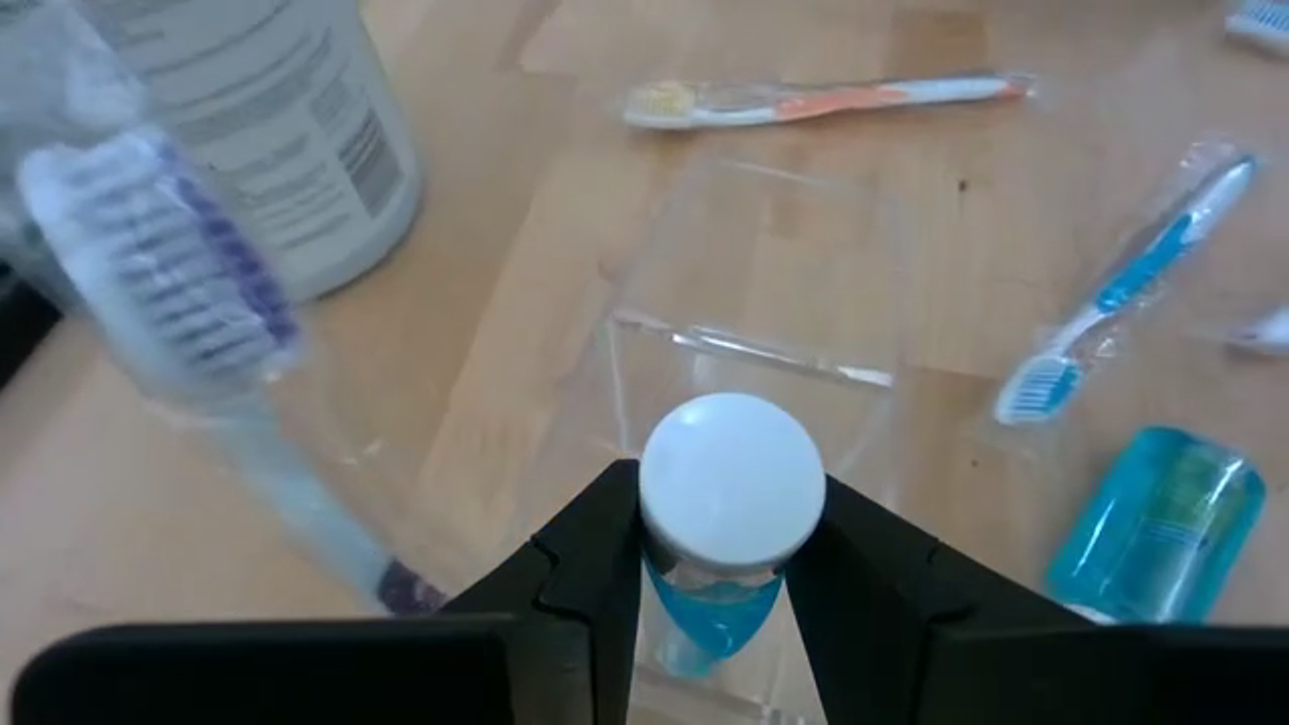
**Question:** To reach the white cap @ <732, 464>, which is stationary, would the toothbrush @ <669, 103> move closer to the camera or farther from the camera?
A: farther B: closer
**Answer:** B

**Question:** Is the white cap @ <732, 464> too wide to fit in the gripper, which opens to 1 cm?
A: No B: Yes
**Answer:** B

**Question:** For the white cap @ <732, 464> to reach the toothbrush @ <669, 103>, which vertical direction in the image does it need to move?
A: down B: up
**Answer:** B

